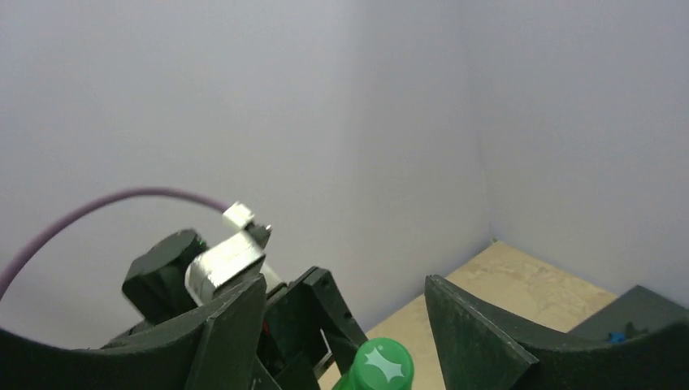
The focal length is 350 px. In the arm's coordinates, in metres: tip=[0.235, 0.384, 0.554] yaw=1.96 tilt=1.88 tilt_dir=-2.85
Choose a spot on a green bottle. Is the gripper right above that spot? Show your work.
Green bottle: pixel (381, 371)
Spot straight below the gripper: (379, 375)
Gap right in the picture ≈ 0.001 m
Gap up in the picture ≈ 0.003 m
Picture right, in the arm's axes = (cos(yaw), sin(yaw)) = (cos(1.96), sin(1.96)) = (-0.379, 0.925)
Picture up, in the arm's axes = (-sin(yaw), cos(yaw)) = (-0.925, -0.379)
Move = gap right × picture right + gap up × picture up = 0.001 × (-0.379, 0.925) + 0.003 × (-0.925, -0.379) = (-0.003, 0.000) m
Goal = tip + move = (0.235, 0.384) + (-0.003, 0.000) = (0.232, 0.384) m
Distance to move = √((-0.003)² + 0.000²) = 0.003 m
Lined up (within 0.02 m)? 0.003 < 0.02, so yes
